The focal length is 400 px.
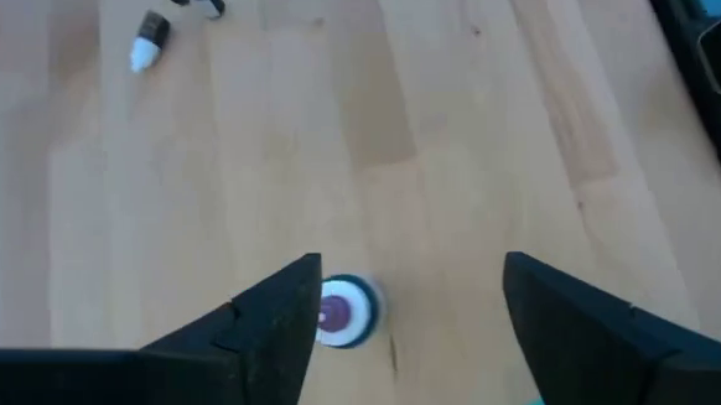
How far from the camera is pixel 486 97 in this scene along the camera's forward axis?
0.929 feet

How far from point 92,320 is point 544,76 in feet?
1.188

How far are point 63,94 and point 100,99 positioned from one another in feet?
0.114

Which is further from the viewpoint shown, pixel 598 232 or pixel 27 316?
pixel 27 316

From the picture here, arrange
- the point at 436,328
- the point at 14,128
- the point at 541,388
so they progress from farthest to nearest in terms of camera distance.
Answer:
1. the point at 14,128
2. the point at 436,328
3. the point at 541,388

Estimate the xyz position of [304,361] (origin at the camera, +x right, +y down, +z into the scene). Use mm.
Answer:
(-13, 36, 92)

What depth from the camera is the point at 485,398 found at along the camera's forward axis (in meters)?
0.242

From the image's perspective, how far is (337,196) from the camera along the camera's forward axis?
280mm

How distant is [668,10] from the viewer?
0.281 m

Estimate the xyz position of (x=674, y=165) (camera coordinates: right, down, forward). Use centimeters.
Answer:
(20.6, -2.4, 25.9)

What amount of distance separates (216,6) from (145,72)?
77 millimetres

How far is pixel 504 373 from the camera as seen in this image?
0.243 m

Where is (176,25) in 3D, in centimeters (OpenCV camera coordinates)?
(-15.1, -14.5, 32.7)

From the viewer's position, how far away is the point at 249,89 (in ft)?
1.004

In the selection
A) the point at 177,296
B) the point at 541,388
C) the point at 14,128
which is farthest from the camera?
the point at 14,128

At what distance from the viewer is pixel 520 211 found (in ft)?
0.864

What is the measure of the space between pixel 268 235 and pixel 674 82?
11.80 inches

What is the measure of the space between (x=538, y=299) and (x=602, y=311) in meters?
0.015

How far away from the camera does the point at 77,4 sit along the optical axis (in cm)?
34.4

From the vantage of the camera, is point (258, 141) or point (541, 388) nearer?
point (541, 388)

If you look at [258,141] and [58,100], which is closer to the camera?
[258,141]

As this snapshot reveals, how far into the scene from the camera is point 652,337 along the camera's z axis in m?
0.060

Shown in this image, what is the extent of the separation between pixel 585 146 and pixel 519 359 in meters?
0.147
